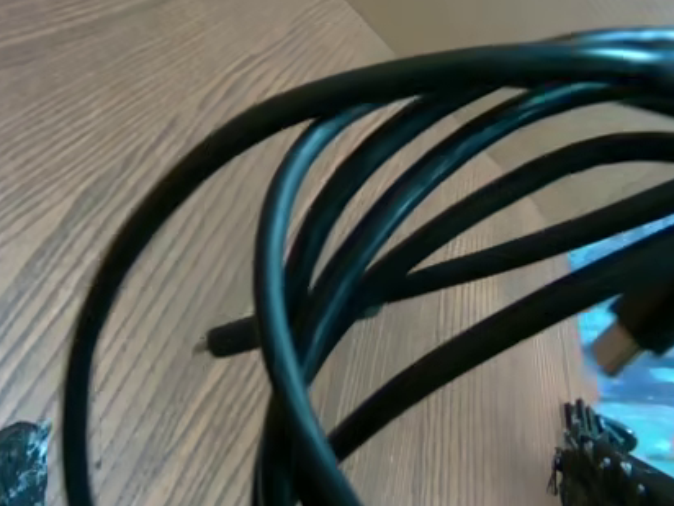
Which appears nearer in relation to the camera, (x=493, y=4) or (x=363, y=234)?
(x=363, y=234)

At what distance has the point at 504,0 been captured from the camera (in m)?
0.745

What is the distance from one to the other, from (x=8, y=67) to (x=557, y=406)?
57.5 cm

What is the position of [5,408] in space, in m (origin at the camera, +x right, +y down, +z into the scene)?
(-0.140, 0.066, 0.215)

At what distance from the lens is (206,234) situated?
34.8 centimetres

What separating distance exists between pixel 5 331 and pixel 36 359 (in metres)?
0.018

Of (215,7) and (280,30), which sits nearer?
(215,7)

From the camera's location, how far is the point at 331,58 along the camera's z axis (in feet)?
2.081

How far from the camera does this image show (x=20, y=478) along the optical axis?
0.271 feet

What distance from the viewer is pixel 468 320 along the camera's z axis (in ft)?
1.759

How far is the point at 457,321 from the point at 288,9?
40.8cm

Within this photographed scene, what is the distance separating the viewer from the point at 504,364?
0.541m

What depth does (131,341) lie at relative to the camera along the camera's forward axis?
0.890ft

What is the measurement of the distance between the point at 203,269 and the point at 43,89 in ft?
0.480

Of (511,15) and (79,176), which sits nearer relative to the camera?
(79,176)

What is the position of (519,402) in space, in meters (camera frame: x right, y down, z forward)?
(0.178, 0.146, 0.523)

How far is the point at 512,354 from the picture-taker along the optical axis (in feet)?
1.849
